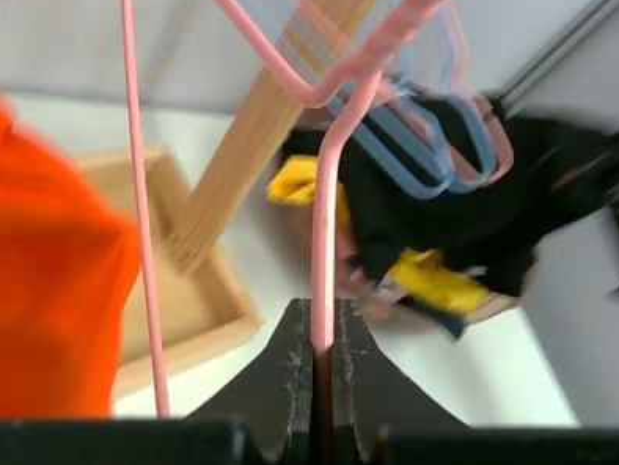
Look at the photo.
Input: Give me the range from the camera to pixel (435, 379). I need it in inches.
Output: 30.7 inches.
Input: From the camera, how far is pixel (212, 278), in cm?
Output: 65.9 centimeters.
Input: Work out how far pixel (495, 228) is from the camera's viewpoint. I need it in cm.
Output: 63.7 centimeters.
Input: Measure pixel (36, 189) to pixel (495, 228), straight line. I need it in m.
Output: 0.517 meters.
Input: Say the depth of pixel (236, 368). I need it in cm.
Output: 64.3 centimeters.
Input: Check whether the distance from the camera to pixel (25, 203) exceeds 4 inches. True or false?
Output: True.
